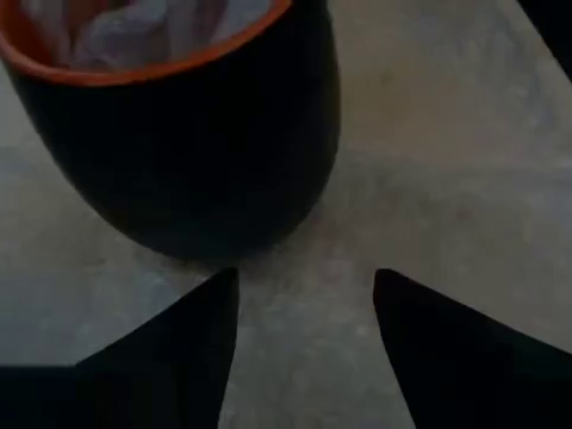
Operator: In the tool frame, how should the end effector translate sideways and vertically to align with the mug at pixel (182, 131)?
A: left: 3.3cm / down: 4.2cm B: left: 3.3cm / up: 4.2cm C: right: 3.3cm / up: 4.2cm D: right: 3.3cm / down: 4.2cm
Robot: B
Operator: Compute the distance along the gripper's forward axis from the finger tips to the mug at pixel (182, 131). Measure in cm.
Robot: 0.7cm
